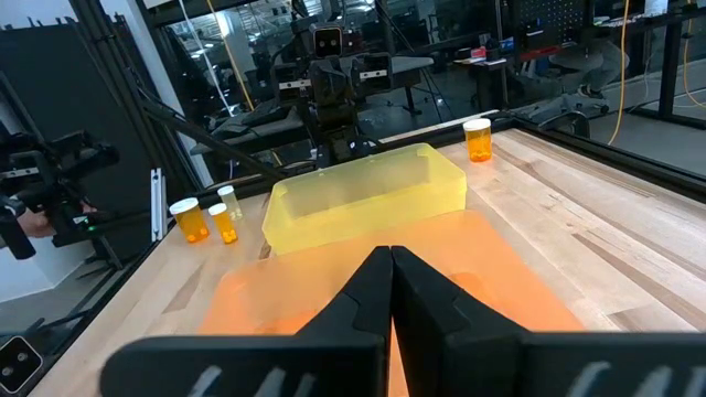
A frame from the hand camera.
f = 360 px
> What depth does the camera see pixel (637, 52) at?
312.6 centimeters
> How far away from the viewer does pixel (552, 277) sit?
33.3 centimeters
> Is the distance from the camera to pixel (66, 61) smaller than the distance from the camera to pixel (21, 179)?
no
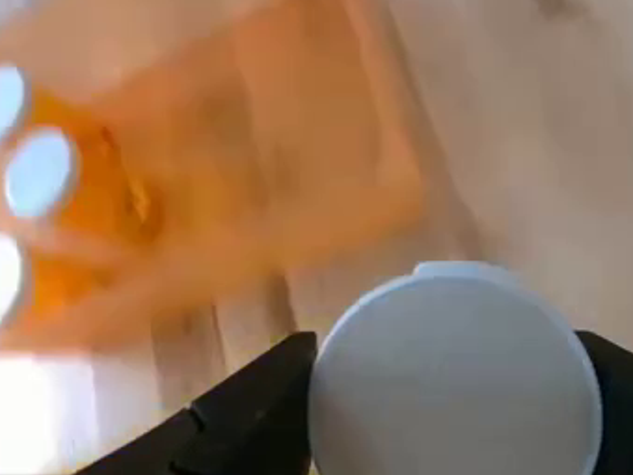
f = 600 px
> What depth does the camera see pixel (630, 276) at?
23.6 centimeters
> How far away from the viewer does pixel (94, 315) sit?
32.3 centimeters
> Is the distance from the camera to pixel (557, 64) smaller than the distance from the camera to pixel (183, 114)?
yes
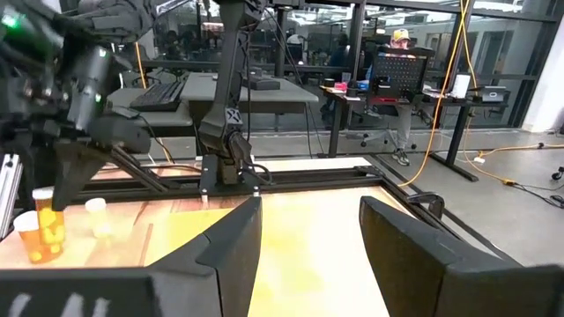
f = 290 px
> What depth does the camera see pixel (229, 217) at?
8.6 centimeters
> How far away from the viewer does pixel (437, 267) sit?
5.9 centimeters
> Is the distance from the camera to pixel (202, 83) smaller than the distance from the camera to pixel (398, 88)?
yes
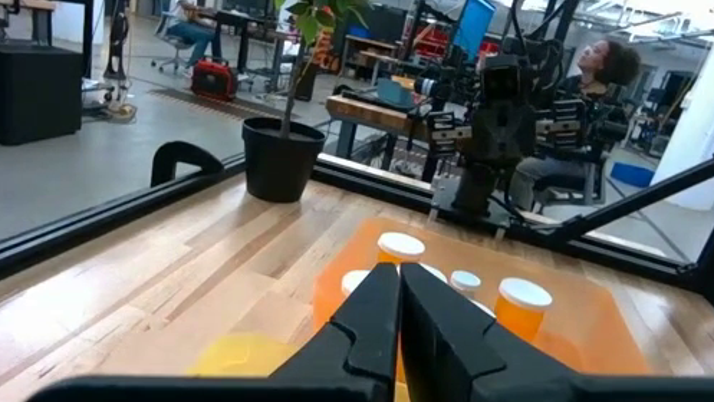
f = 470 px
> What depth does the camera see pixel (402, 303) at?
8.8 centimeters
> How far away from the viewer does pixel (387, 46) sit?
477.4 centimeters
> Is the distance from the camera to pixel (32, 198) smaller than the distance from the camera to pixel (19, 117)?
yes
